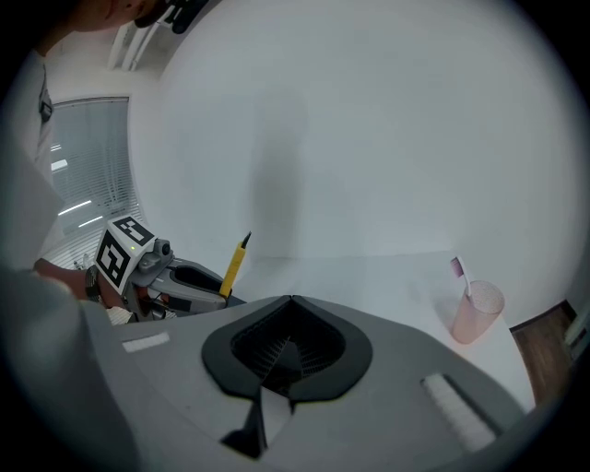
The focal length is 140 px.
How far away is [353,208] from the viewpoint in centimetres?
42.1

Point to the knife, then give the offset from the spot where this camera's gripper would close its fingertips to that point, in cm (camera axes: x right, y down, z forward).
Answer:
(234, 264), offset (-7.2, -1.3, 6.2)

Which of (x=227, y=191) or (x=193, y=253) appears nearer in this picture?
(x=227, y=191)

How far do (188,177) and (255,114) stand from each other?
0.501m

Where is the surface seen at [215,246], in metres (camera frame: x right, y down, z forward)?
(-0.458, 0.076, 0.725)

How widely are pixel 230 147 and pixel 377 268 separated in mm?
698

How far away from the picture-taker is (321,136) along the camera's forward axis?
36.6 cm

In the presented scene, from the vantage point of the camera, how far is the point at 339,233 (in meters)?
0.475

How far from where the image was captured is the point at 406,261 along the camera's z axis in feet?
1.247

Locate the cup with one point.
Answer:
(477, 313)

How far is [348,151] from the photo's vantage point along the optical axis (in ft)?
1.172

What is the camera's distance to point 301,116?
1.169ft

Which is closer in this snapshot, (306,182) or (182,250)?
(306,182)

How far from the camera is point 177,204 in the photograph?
726 millimetres

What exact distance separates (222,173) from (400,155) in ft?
2.137

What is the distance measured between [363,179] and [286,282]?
41.4 centimetres

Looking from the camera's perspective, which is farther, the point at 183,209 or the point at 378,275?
the point at 183,209

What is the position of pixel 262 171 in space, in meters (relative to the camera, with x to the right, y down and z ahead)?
(-0.124, -0.226, 0.482)

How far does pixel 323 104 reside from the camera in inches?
12.57
